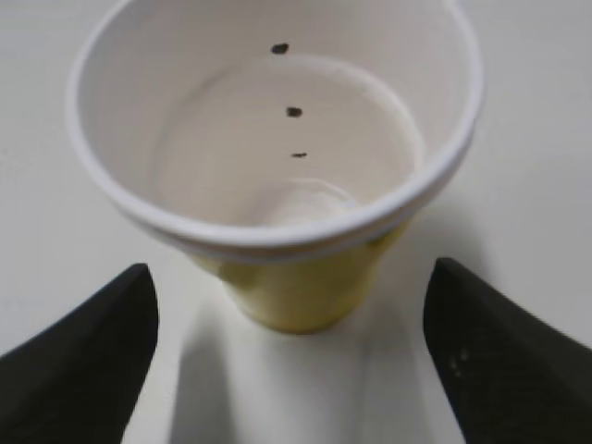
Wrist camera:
In the left-right direction, the paper cup is displaced from the claw by 0.6 centimeters to the left.
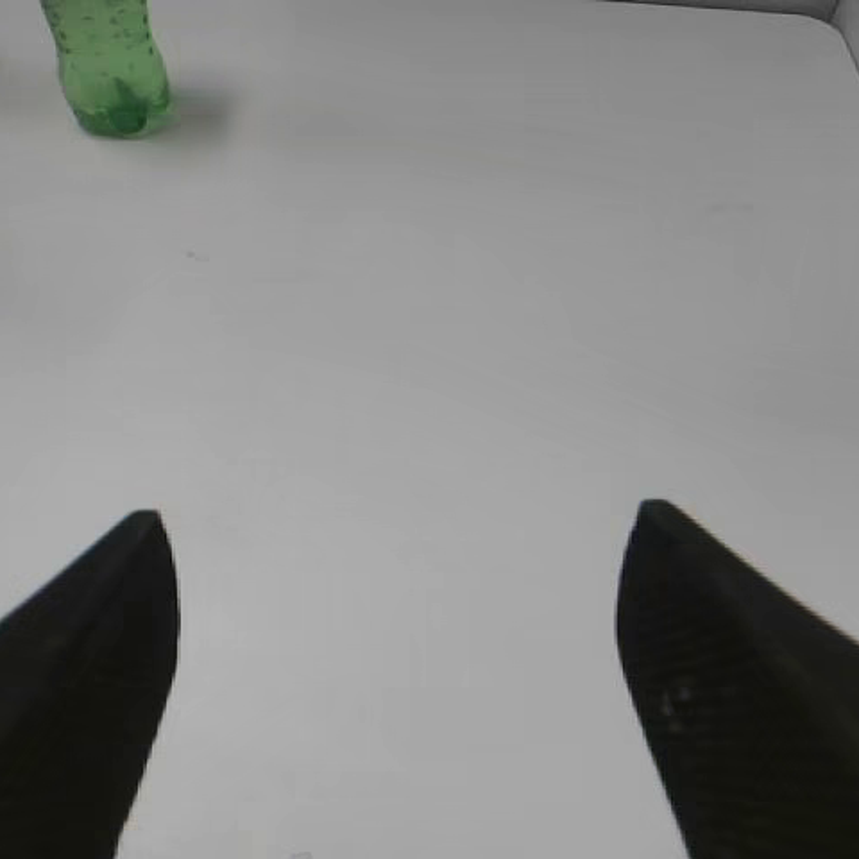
In the left-right direction, the bottle at pixel column 113, row 76 is displaced from the claw by 15.2 centimeters to the left.
